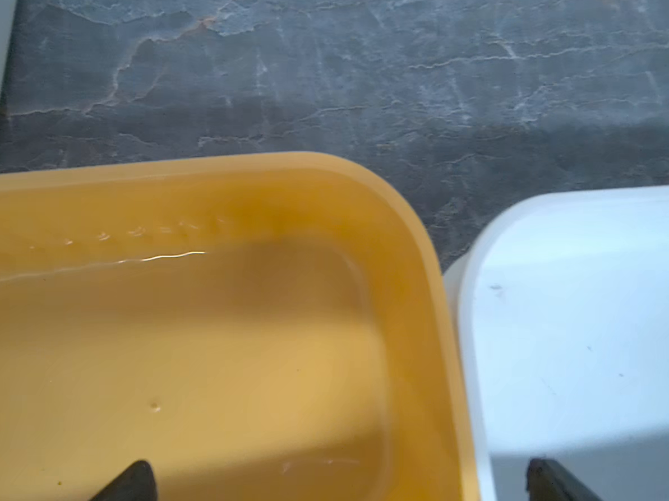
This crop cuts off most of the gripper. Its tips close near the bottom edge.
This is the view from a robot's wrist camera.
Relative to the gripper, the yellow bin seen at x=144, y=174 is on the left.
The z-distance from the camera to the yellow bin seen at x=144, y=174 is 12.7 centimetres.
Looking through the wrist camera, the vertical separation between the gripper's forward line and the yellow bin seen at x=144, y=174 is 5.8 centimetres up.
